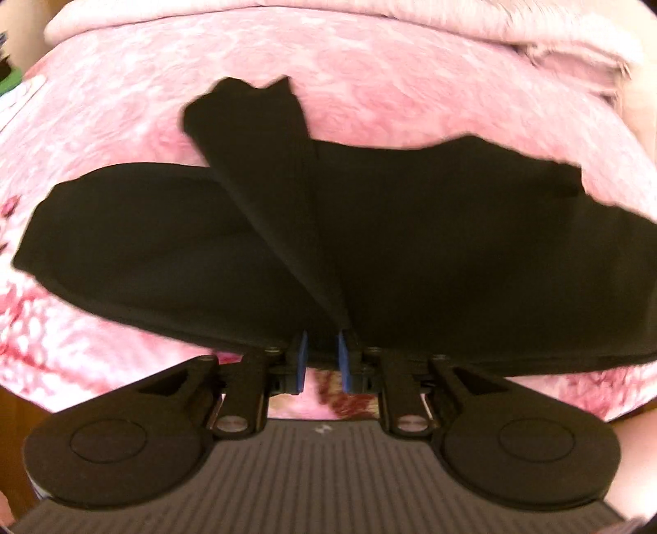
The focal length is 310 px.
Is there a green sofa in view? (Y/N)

N

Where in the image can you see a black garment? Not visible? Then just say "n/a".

[411, 247]

